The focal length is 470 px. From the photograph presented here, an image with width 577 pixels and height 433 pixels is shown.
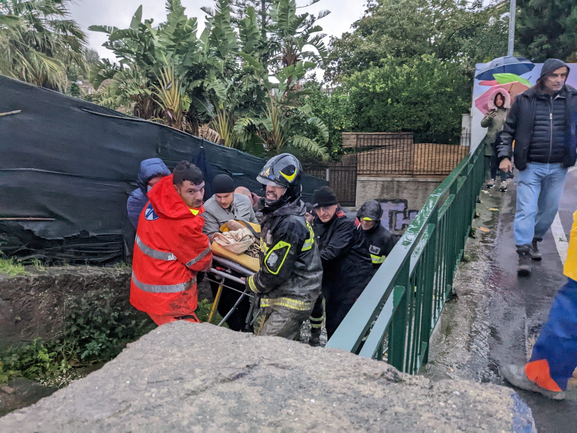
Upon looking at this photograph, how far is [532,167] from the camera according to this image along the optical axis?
14.8 ft

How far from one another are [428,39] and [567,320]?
857 inches

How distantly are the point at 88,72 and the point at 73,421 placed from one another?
1515 cm

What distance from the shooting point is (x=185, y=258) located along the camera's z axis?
3.90m

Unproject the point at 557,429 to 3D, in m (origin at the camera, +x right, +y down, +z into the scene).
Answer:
(1.42, 1.12, 2.48)

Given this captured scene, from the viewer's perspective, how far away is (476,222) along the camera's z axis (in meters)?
6.23

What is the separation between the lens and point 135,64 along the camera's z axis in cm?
1196

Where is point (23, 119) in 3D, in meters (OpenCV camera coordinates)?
(-2.56, -0.94, 4.55)

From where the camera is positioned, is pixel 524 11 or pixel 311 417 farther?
pixel 524 11

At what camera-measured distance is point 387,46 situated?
69.2ft

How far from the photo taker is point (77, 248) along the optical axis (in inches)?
202

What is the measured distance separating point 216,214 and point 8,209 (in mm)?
1998

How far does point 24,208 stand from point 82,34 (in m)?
14.9

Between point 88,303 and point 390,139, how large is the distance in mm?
13221

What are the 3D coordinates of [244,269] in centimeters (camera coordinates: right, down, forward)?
(-40, 48, 424)

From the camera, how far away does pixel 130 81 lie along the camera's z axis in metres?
11.0

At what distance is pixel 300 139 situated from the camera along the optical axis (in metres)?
13.5

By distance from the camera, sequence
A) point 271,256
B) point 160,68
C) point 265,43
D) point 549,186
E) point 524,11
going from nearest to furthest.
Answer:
point 271,256
point 549,186
point 160,68
point 265,43
point 524,11

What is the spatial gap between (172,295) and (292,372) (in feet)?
8.95

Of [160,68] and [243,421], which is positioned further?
[160,68]

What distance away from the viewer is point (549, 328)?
8.61ft

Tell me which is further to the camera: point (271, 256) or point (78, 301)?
point (78, 301)

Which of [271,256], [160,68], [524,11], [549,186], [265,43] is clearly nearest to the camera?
[271,256]
